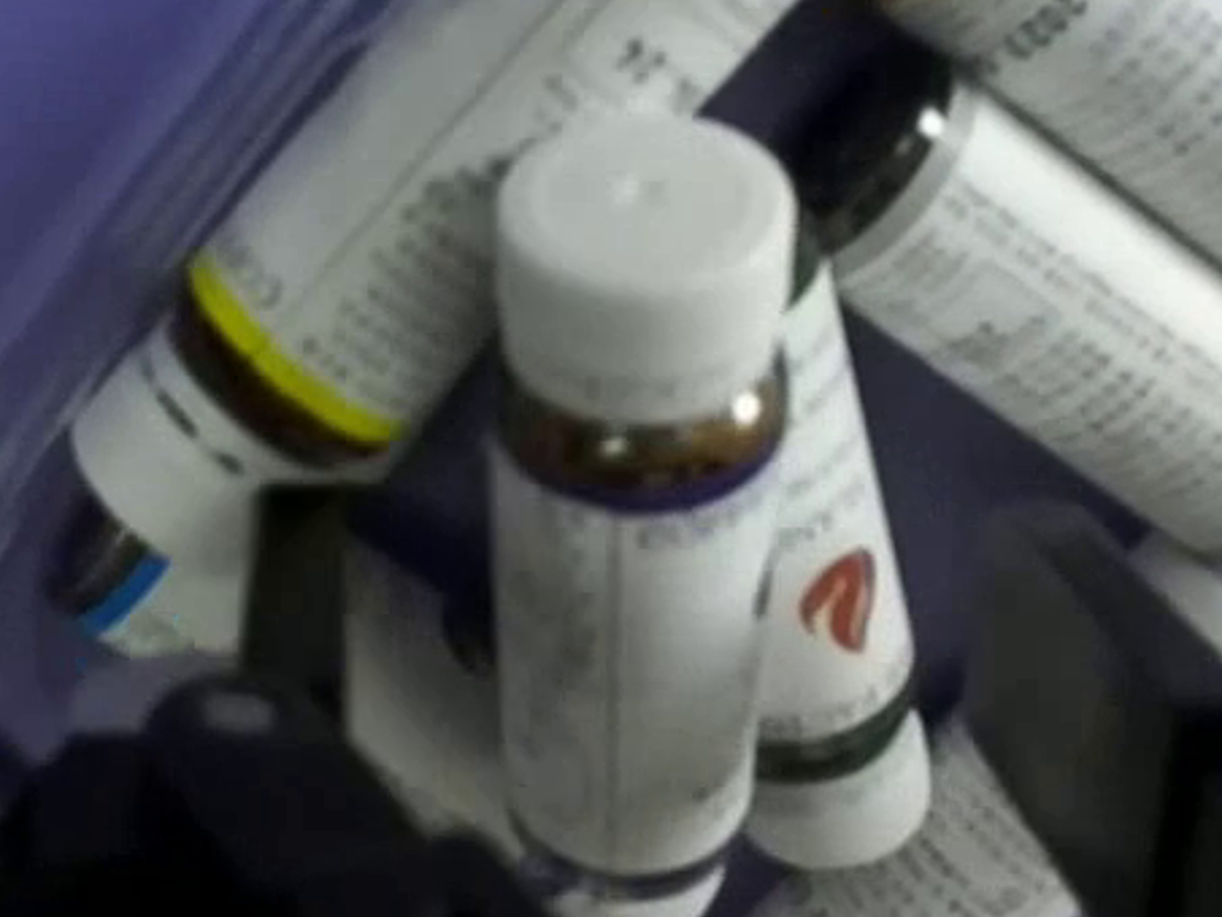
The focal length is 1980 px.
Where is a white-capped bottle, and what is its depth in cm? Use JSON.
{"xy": [1007, 263], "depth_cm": 18.2}
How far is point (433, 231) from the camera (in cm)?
16.0
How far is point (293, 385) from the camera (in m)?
0.166
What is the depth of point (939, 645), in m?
0.219
